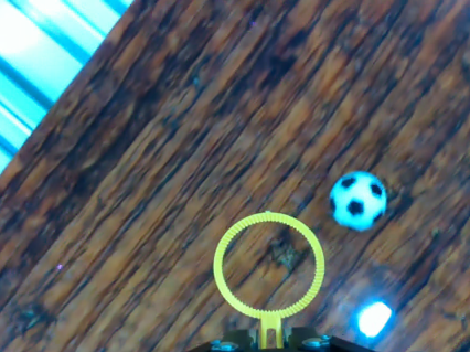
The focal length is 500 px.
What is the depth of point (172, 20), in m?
0.33
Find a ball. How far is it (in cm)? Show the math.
Pixel: (358, 193)
Edges: (337, 221), (378, 180)
Size in pixels = sqrt((378 - 337)**2 + (221 - 180)**2) = 58 px
True size ~ 3.6 cm
Distance = focal length * true size / size in pixels = 500 * 3.6 / 58 = 31.0 cm
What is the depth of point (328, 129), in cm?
33.0
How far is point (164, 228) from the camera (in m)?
0.33
